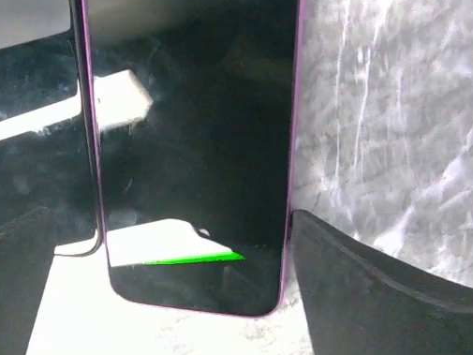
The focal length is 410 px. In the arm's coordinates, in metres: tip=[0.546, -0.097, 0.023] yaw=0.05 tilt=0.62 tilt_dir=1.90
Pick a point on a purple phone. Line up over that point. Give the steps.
Purple phone: pixel (191, 9)
Spot straight below the gripper: (174, 212)
Error right in the picture ≈ 0.008 m
Error up in the picture ≈ 0.072 m
Picture right, in the arm's axes = (cos(yaw), sin(yaw)) = (cos(0.05), sin(0.05)) = (0.999, 0.050)
Picture up, in the arm's axes = (-sin(yaw), cos(yaw)) = (-0.050, 0.999)
Move = error right × picture right + error up × picture up = 0.008 × (0.999, 0.050) + 0.072 × (-0.050, 0.999) = (0.004, 0.072) m
New position = tip + move = (0.546, -0.097) + (0.004, 0.072) = (0.550, -0.025) m
Length of the move = √(0.004² + 0.072²) = 0.072 m
Lined up before moving (within 0.02 m)? 0.072 ≥ 0.02, so no
